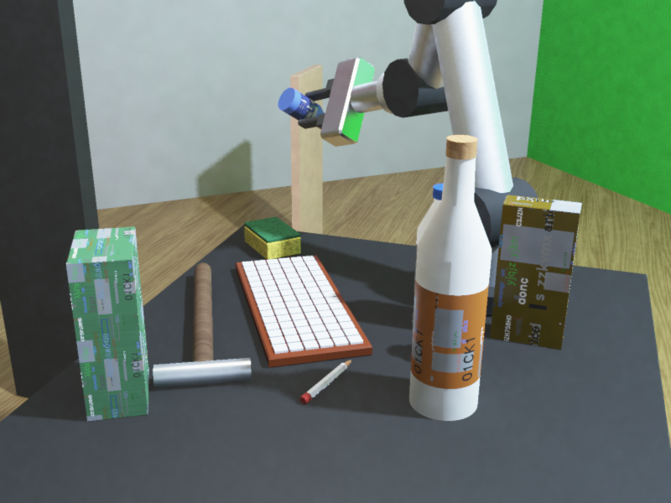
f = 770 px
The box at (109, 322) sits 78 cm from the camera.
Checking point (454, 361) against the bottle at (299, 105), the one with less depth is point (454, 361).
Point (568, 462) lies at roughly 77 cm from the camera.
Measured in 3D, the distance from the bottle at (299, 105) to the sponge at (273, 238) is 28 cm.
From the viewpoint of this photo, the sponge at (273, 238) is 122 cm away.
